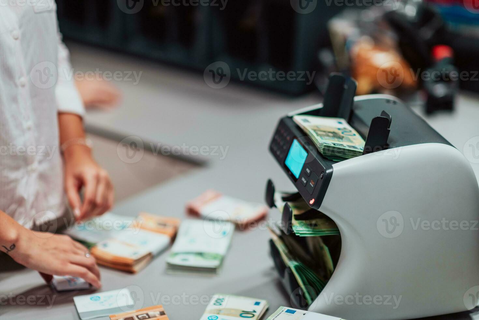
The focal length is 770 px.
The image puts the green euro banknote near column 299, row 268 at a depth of 132 cm.
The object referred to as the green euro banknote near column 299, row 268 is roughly 14 cm long.
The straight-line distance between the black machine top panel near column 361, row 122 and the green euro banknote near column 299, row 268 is 27 cm.
